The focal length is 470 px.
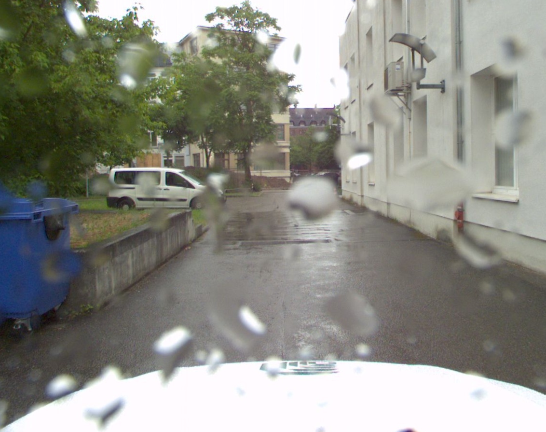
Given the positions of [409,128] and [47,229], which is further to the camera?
[409,128]

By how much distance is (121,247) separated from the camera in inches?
245

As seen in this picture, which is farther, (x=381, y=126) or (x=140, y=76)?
(x=381, y=126)

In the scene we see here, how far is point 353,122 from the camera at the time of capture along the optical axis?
21.2 meters

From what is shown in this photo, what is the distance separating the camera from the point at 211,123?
34292 mm

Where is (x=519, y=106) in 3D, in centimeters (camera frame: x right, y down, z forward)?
(381, -166, 697)

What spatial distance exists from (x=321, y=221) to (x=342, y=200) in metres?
9.26

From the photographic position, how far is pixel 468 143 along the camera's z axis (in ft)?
29.3

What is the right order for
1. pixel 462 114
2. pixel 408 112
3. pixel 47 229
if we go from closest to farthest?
pixel 47 229 → pixel 462 114 → pixel 408 112

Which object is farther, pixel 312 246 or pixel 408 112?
pixel 408 112

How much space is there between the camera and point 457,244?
949 cm

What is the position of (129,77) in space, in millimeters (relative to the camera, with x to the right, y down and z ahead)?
(-3370, -3238, 11015)

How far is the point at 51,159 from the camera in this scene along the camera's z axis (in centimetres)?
981

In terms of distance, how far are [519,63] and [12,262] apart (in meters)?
7.16

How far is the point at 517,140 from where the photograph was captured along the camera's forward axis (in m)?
6.97

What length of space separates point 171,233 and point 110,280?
3317 millimetres

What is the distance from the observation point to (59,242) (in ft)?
16.0

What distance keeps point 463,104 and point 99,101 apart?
725cm

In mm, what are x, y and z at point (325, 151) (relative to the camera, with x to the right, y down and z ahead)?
(8970, -10779, 77610)

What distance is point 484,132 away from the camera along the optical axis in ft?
29.1

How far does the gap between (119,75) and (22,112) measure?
3.17 m

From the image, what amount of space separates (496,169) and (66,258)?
25.5 ft

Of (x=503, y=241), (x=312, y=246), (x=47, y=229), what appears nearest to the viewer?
(x=47, y=229)
